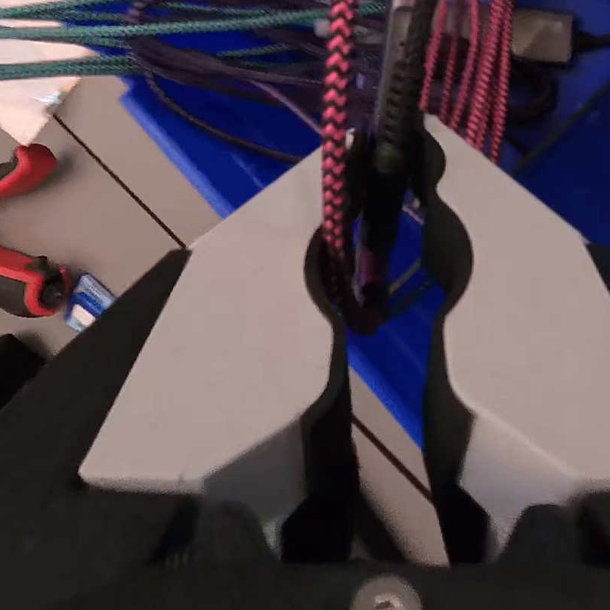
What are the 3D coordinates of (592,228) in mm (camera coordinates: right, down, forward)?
(124, -33, 244)

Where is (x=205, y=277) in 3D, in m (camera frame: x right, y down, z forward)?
(-0.014, -0.005, 0.093)

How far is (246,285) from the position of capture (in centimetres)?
9.1

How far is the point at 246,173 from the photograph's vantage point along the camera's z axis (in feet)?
0.722

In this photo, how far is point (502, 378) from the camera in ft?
0.242

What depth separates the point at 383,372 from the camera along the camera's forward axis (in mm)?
193

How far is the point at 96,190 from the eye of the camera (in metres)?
0.375

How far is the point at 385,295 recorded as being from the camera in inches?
5.42

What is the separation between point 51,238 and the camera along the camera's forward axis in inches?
15.70

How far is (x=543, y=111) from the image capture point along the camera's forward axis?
223 mm

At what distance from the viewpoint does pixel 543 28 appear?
0.215 meters
